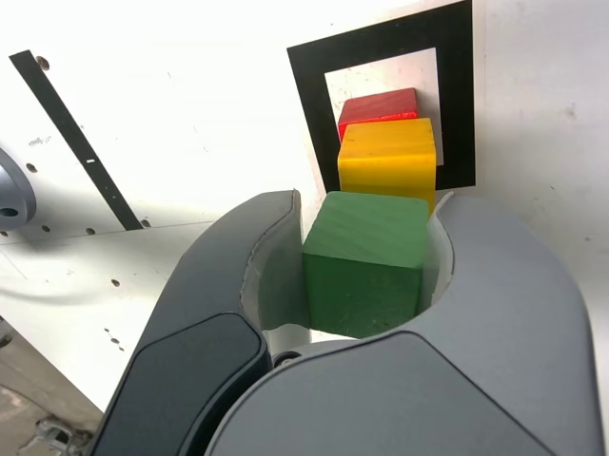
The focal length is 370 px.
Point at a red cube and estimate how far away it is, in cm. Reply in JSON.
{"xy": [380, 102], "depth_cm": 20.3}
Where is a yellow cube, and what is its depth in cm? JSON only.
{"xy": [388, 158], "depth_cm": 15.5}
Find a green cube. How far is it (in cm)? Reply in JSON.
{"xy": [366, 257], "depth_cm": 11.4}
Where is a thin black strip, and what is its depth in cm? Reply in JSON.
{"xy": [76, 143], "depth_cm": 28.3}
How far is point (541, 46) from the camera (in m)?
0.18
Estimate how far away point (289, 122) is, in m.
0.24
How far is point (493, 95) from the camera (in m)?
0.20
